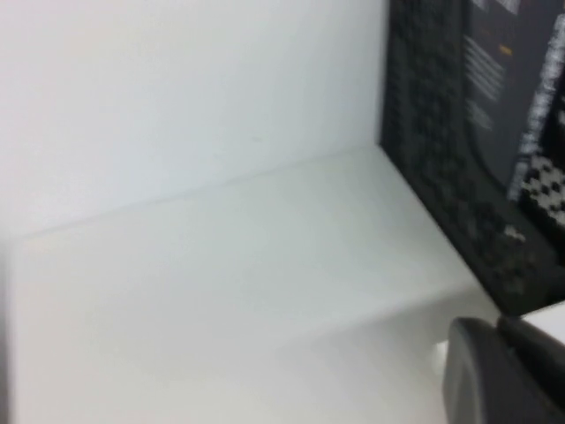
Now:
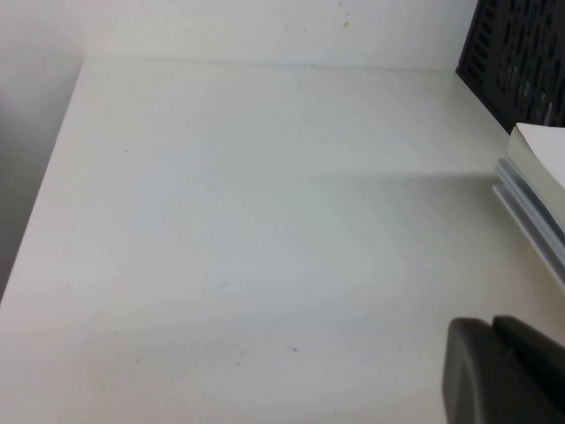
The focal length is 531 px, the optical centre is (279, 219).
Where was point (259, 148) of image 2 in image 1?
[211, 335]
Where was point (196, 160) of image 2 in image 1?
[153, 372]
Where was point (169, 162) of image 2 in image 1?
[128, 383]
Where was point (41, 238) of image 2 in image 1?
out of view
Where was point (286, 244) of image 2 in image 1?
out of view
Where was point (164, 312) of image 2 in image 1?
out of view
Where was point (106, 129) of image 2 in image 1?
[62, 355]
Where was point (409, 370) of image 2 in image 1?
out of view
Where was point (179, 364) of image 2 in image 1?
out of view
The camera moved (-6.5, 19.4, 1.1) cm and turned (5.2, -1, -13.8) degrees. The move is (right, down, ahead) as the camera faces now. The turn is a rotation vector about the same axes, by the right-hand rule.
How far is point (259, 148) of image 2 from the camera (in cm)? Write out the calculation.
Same point in image 1: (211, 335)
Lens distortion: small
Without the rotation = (211, 335) rotated by (-5.2, 1, 13.8) degrees = (187, 367)
Parallax in y = 367 − 148 = 219 px
Pixels from centre = 367 − 219 = 148 px
Depth = (focal length × move down − pixels from centre × move ahead) / parallax = (531 × 19.4 − 148 × 1.1) / 219 = (10301.4 − 162.8) / 219 = 10138.6 / 219 = 46.3 cm
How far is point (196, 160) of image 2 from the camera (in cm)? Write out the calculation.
Same point in image 1: (153, 372)
Lens distortion: small
Without the rotation = (153, 372) rotated by (-5.2, 1, 13.8) degrees = (120, 390)
Parallax in y = 390 − 160 = 230 px
Pixels from centre = 390 − 219 = 171 px
Depth = (focal length × move down − pixels from centre × move ahead) / parallax = (531 × 19.4 − 171 × 1.1) / 230 = (10301.4 − 188.1) / 230 = 10113.3 / 230 = 44.0 cm
